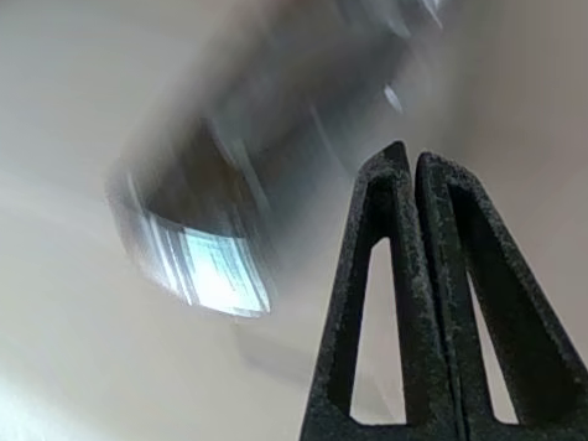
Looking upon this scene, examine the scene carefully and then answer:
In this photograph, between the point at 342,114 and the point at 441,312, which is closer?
the point at 441,312

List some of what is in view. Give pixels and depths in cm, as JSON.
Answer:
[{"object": "faucet", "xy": [310, 60], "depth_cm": 18.5}]

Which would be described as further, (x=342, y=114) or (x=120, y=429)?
(x=120, y=429)

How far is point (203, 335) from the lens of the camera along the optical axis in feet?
0.95

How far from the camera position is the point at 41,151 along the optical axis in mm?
309

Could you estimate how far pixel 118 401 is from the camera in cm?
33.0

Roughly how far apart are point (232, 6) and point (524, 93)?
129mm

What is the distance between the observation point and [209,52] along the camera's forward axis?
341 millimetres

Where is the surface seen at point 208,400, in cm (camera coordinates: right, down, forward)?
(-3.2, 6.8, 30.5)

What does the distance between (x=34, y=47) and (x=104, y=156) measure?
70 mm

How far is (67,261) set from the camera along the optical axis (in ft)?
0.99

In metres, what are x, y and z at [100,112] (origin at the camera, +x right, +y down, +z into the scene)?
(-0.076, -0.043, 0.321)

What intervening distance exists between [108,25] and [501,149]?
17.6 centimetres

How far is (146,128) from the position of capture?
315 millimetres

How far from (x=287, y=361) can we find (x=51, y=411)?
0.13 meters

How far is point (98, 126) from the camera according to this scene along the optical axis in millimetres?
316

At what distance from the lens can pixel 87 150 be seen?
1.013 feet

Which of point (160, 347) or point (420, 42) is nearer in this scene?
point (420, 42)
